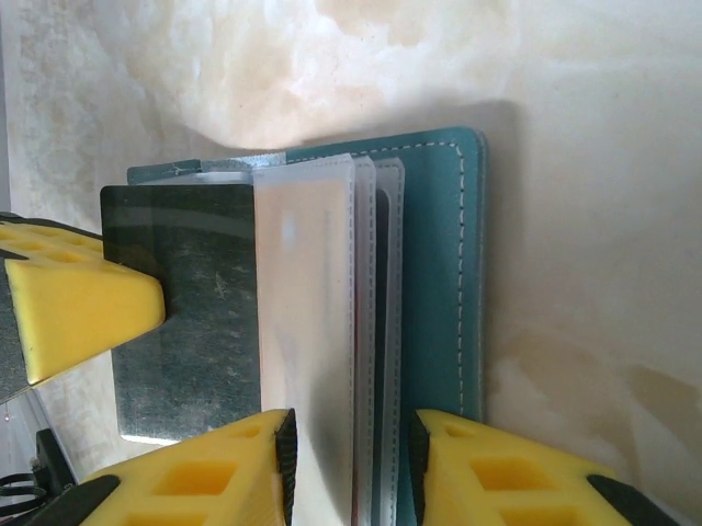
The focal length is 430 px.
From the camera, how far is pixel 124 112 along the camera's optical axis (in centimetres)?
19.7

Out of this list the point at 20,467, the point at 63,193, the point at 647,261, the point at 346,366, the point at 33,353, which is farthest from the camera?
the point at 20,467

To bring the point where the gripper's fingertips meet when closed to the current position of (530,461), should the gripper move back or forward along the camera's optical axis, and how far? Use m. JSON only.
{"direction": "back", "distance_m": 0.024}

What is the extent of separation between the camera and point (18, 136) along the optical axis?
0.353 meters

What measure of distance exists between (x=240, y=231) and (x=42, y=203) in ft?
0.949

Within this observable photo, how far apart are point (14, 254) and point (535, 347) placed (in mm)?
136

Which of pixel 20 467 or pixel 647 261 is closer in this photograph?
pixel 647 261

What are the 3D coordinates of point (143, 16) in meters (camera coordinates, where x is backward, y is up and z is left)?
(-0.174, 0.102, 0.085)

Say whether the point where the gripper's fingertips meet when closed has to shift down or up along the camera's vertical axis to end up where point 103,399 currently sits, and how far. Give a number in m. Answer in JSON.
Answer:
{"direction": "down", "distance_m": 0.047}

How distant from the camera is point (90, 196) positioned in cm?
24.2

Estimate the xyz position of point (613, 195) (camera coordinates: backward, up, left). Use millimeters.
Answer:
(-67, 11, -41)

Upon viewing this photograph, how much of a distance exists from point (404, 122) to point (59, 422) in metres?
0.404

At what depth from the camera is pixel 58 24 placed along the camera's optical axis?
0.250m

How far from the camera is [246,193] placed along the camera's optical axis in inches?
4.52

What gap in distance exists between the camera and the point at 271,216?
10.8 centimetres

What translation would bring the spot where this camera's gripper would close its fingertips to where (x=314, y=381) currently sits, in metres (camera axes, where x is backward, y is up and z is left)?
(-0.007, 0.009, 0.009)

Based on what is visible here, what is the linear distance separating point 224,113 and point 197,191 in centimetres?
3.3

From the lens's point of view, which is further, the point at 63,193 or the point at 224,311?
the point at 63,193

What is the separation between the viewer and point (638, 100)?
0.209ft

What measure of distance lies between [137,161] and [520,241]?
0.175 meters

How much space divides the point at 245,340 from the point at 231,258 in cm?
2.4

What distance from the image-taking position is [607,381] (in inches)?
2.78

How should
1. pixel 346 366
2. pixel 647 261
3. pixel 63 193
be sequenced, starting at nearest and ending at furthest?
pixel 647 261, pixel 346 366, pixel 63 193

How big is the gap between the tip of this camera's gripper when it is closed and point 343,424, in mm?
3

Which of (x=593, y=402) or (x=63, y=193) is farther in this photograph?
(x=63, y=193)

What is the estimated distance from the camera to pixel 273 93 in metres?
0.122

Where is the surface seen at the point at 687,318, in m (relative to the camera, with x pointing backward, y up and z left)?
(-0.062, -0.007, -0.049)
